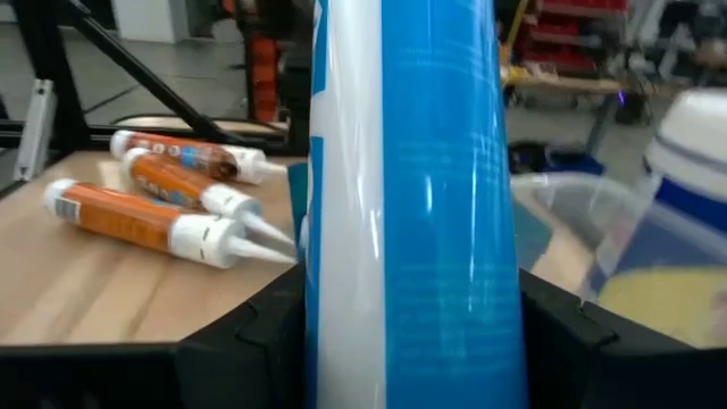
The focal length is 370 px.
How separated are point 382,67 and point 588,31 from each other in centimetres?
474.0

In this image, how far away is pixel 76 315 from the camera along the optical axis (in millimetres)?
302

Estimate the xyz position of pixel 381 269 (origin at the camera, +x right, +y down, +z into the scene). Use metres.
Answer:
(0.003, 0.011, 0.067)

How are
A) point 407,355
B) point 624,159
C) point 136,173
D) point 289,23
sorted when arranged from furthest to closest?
point 624,159
point 136,173
point 289,23
point 407,355

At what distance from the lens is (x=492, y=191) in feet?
0.239

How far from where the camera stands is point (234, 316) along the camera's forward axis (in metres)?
0.067

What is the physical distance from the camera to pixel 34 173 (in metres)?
0.491

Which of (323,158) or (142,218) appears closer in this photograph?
(323,158)

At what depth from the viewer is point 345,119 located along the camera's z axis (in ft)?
0.246

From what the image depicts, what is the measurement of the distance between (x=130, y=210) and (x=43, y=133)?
281 mm

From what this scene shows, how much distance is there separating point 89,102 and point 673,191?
384.4 cm

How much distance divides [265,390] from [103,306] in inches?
13.04

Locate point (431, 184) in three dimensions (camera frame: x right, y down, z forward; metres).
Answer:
(0.012, -0.004, 0.069)

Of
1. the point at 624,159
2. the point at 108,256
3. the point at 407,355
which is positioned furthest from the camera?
the point at 624,159

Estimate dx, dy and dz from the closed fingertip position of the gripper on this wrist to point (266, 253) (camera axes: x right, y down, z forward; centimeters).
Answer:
(-10.5, 2.6, 24.0)

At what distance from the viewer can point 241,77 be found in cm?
248.1

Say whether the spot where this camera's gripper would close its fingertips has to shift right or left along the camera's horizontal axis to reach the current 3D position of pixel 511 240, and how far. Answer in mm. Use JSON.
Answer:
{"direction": "right", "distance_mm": 20}

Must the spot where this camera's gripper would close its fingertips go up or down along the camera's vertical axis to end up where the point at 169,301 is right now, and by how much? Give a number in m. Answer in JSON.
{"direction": "down", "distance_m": 0.065}

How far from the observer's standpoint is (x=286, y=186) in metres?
0.530

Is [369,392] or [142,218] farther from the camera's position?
[142,218]

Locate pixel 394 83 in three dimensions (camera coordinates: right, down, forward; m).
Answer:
(0.006, -0.025, 0.074)

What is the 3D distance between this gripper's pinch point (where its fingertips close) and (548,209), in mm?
193

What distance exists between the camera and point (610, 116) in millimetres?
2670

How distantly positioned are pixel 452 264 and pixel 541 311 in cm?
2.2

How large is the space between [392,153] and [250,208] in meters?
0.351

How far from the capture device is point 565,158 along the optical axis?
2.653 metres
